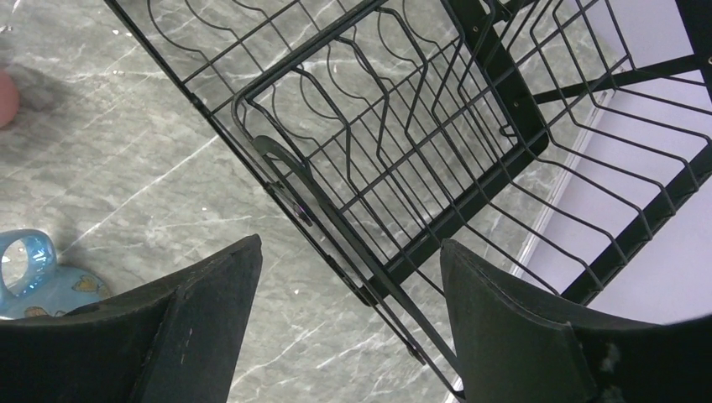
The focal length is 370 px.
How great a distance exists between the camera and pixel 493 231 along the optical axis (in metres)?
0.49

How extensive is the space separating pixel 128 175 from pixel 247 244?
0.28 m

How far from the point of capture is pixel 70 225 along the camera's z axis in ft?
1.10

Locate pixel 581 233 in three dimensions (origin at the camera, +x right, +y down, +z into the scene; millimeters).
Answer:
(302, 47, 499)

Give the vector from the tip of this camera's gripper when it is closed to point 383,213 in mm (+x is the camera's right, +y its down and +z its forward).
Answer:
(30, -2, 283)

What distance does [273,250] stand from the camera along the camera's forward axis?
39.7 cm

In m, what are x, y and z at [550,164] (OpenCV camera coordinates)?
(0.262, -0.049, 0.506)

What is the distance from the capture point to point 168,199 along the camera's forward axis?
35.9cm

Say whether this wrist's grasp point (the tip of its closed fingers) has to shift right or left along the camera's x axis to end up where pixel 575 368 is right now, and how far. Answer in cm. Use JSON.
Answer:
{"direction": "right", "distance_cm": 3.7}

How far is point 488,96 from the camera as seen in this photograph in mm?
454

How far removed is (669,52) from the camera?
18.60 inches

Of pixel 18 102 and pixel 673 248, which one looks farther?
pixel 673 248

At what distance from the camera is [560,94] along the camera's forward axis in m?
0.35

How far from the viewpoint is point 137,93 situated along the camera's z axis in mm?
341

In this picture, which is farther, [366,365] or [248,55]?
[366,365]

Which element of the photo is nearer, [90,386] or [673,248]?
[90,386]

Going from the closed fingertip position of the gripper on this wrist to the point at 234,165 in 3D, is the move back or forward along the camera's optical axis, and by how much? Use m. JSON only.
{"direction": "forward", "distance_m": 0.226}

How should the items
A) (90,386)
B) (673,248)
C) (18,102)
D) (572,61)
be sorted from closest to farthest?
(90,386) → (18,102) → (673,248) → (572,61)

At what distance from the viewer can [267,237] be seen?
1.293 ft

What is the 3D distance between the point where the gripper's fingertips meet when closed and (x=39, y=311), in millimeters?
269

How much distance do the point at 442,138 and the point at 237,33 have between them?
0.833 ft

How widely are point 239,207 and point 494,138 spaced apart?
319mm

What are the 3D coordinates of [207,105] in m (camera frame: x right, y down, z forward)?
(-0.154, -0.094, 0.360)

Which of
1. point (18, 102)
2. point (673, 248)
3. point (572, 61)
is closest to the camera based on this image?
point (18, 102)

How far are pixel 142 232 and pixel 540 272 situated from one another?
509mm

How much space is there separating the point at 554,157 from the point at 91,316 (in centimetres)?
54.9

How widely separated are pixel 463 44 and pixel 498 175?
15.4 centimetres
